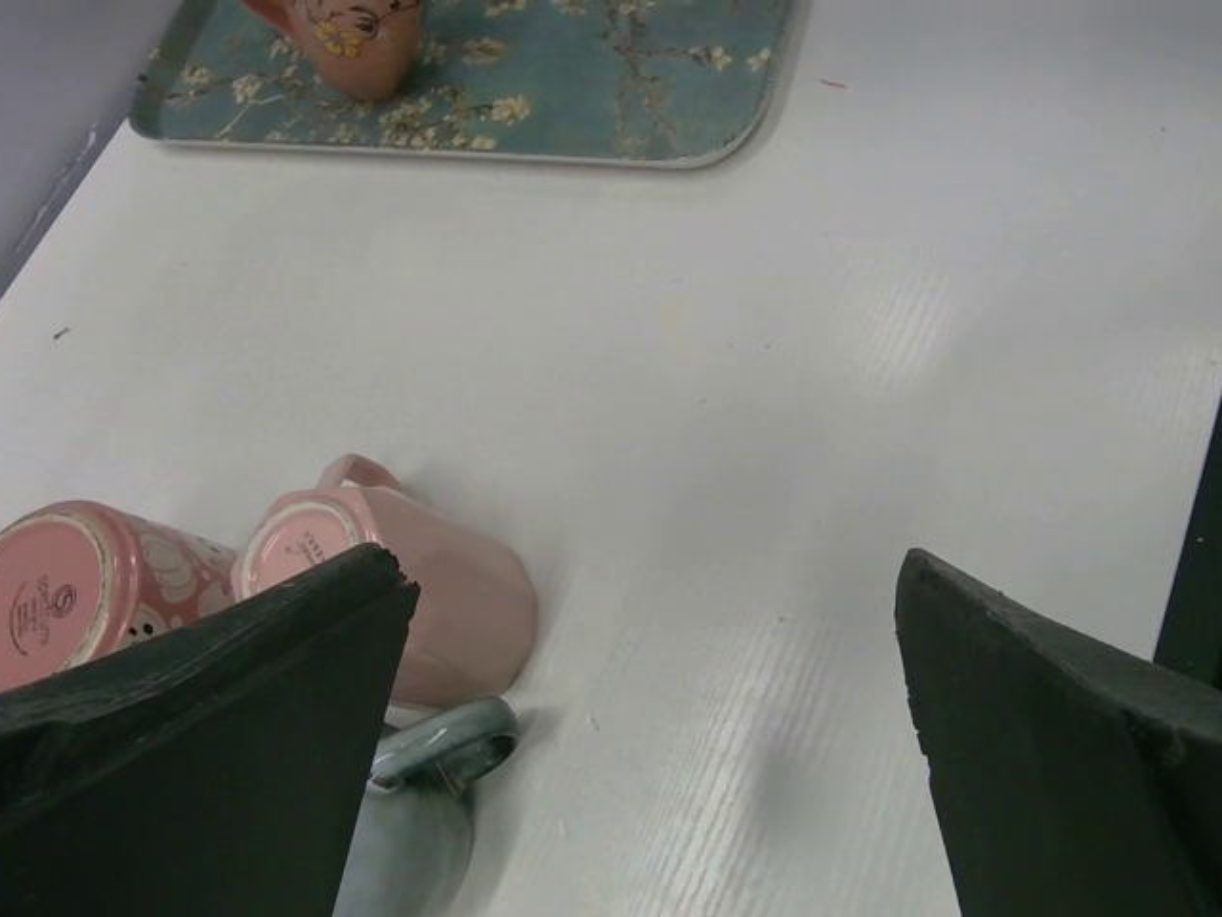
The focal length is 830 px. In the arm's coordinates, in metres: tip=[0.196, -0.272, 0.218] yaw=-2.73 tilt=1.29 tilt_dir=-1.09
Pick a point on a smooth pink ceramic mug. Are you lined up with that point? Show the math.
Smooth pink ceramic mug: pixel (472, 631)
Spot straight below the gripper: (793, 700)
Offset right in the picture ≈ -0.118 m
Offset up in the picture ≈ 0.023 m
Picture right, in the arm's axes = (cos(yaw), sin(yaw)) = (cos(-2.73), sin(-2.73)) = (-0.916, -0.400)
Picture up, in the arm's axes = (-sin(yaw), cos(yaw)) = (0.400, -0.916)
Move = offset right × picture right + offset up × picture up = -0.118 × (-0.916, -0.400) + 0.023 × (0.400, -0.916) = (0.117, 0.026) m
New position = tip + move = (0.196, -0.272) + (0.117, 0.026) = (0.313, -0.246) m
Distance to move = √(0.117² + 0.026²) = 0.120 m
Lined up (within 0.02 m)? 0.120 ≥ 0.02, so no
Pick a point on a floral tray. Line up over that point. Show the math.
Floral tray: pixel (608, 81)
Spot straight below the gripper: (793, 700)
Offset right in the picture ≈ -0.085 m
Offset up in the picture ≈ 0.343 m
Picture right, in the arm's axes = (cos(yaw), sin(yaw)) = (cos(-2.73), sin(-2.73)) = (-0.916, -0.400)
Picture up, in the arm's axes = (-sin(yaw), cos(yaw)) = (0.400, -0.916)
Move = offset right × picture right + offset up × picture up = -0.085 × (-0.916, -0.400) + 0.343 × (0.400, -0.916) = (0.215, -0.280) m
New position = tip + move = (0.196, -0.272) + (0.215, -0.280) = (0.411, -0.552) m
Distance to move = √(0.215² + (-0.280)²) = 0.353 m
Lined up to begin with (within 0.02 m)? 0.353 ≥ 0.02, so no
